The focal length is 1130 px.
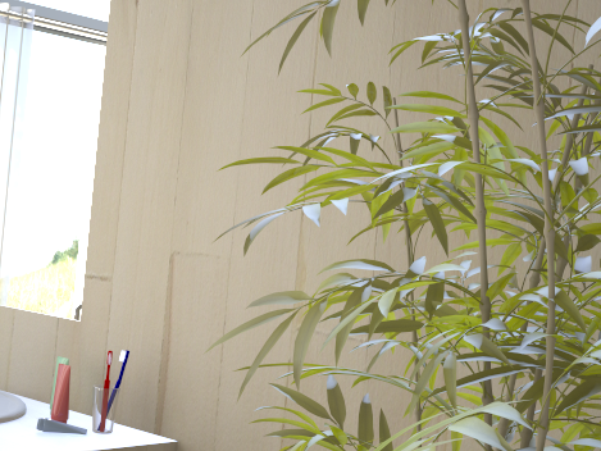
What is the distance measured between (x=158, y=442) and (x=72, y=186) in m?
0.68

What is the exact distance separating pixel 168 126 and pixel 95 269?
15.4 inches

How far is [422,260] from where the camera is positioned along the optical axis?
4.48 ft

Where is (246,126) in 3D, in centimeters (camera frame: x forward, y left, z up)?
(232, 11, 20)

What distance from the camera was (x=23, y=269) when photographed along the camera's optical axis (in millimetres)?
2798

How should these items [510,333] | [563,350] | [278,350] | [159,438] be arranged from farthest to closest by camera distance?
[159,438] → [278,350] → [563,350] → [510,333]

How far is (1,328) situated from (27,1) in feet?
2.73

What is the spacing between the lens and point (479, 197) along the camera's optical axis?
1.21 metres

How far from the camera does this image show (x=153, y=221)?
2.49 meters

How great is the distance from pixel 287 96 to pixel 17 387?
1.07 metres

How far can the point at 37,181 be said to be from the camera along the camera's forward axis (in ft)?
9.13

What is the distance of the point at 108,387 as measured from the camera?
2395 millimetres

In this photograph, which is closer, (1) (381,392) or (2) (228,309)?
(1) (381,392)

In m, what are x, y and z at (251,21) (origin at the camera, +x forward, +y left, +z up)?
(2.33, 0.10, 0.42)

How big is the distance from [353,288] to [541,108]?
530mm

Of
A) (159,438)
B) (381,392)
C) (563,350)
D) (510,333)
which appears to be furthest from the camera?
(159,438)

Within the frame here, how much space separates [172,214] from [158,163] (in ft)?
0.41

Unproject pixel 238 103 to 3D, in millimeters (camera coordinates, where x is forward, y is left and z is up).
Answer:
(2340, 128, 254)

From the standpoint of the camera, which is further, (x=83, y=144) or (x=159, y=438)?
(x=83, y=144)

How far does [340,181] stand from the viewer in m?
1.52

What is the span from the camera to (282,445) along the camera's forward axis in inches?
87.0

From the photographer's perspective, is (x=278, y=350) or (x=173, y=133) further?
(x=173, y=133)

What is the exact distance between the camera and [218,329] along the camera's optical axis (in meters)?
2.34
